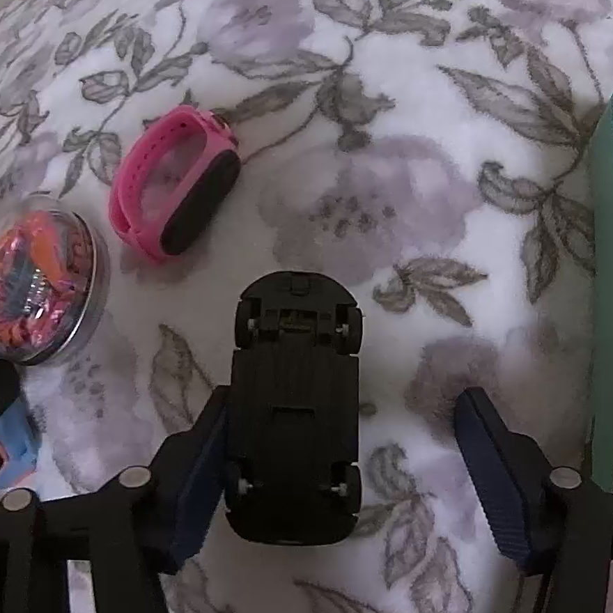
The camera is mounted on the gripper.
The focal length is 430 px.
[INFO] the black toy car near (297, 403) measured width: 1.3 inches
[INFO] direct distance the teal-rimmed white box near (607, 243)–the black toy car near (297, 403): 4.0 inches
